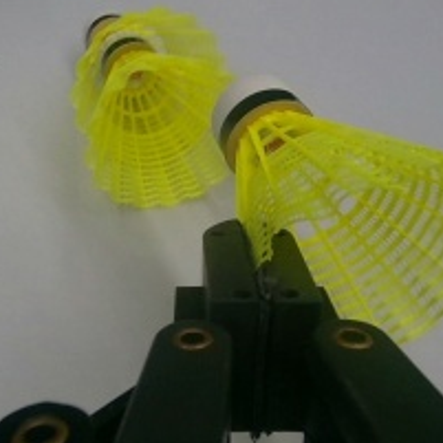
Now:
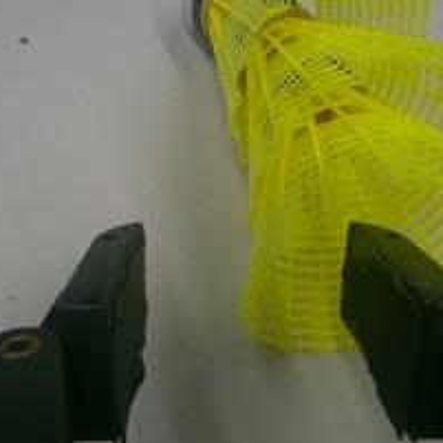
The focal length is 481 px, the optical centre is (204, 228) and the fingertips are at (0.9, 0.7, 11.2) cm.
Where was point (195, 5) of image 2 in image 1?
[86, 40]
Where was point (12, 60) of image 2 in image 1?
out of view
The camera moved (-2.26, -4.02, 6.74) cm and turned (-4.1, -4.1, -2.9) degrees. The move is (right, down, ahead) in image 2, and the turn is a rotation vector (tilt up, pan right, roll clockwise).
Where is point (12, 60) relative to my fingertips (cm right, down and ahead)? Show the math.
Same point in image 1: out of view, so can't triangulate
Depth ≈ 15.7 cm
Right of the camera = (x − centre x) × depth ÷ focal length = (12 − 204) × 15.7 ÷ 481 = -6.3 cm
Down from the camera = (y − centre y) × depth ÷ focal length = (60 − 228) × 15.7 ÷ 481 = -5.5 cm
From the fingertips = (right, down, depth) − fingertips = (-6.3, -5.5, 15.7) − (0.9, 0.7, 11.2) = (-7.2, -6.2, 4.5) cm
Between the fingers? no
